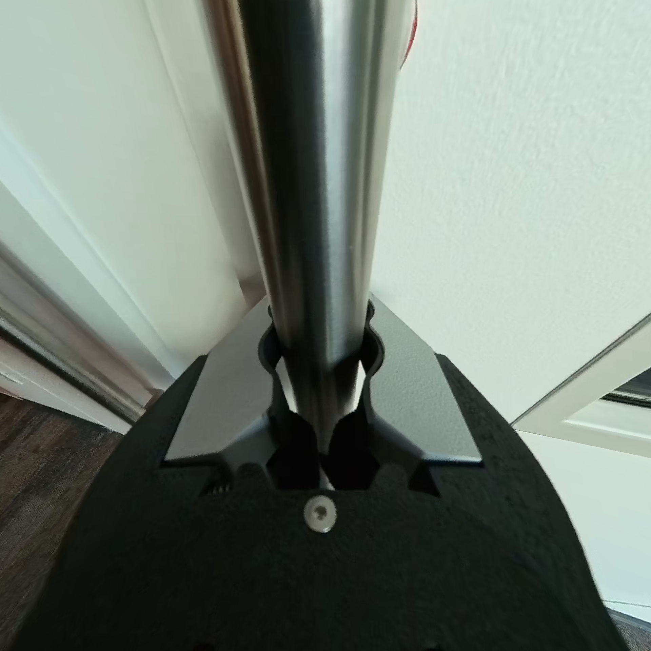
Which is nearer in depth, point [639, 187] or point [103, 27]?
The closer one is point [103, 27].
farther from camera: point [345, 324] or point [482, 218]?
Point [482, 218] is the farther one.
Is the gap between the camera and point [629, 591] smaller than 10 in? Reply YES or NO.
NO
